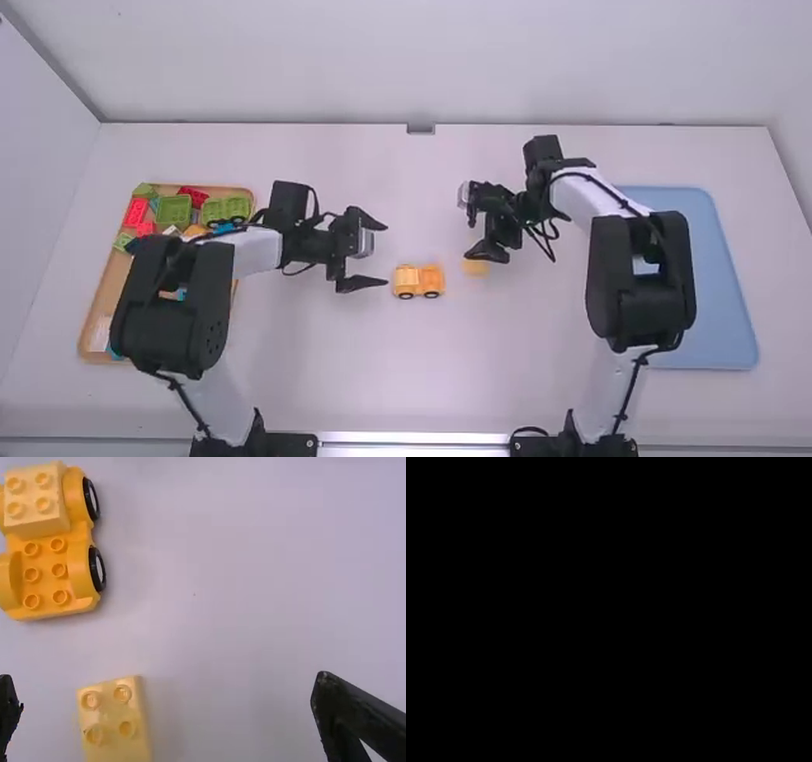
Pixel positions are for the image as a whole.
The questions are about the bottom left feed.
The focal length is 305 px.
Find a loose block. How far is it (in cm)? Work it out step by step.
Pixel: (114, 724)
Opposite edges: (80, 727), (147, 717)
Size in the image = sqrt((147 - 80)**2 + (727 - 717)**2) = 68 px
Physical size ~ 3.4 cm
Depth = focal length * physical size / size in the image = 305 * 3.4 / 68 = 15.2 cm
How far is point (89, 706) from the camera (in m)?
0.15
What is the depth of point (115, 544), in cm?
20.0
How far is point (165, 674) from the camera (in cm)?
17.5
